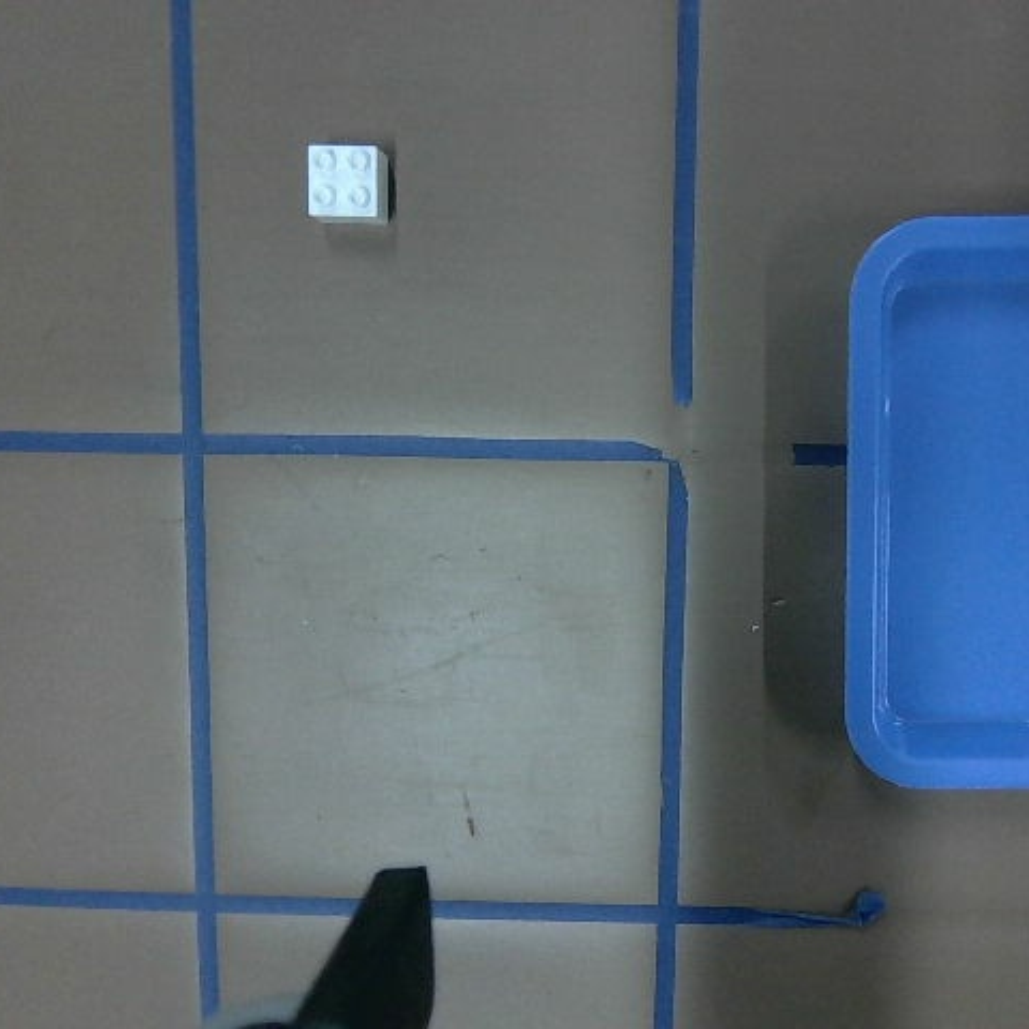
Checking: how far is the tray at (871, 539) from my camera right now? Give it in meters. 0.462 meters
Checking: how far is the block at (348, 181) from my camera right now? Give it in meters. 0.465 meters
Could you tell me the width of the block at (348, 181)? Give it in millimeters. 38 millimeters
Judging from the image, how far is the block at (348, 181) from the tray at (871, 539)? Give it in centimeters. 29.6 centimeters
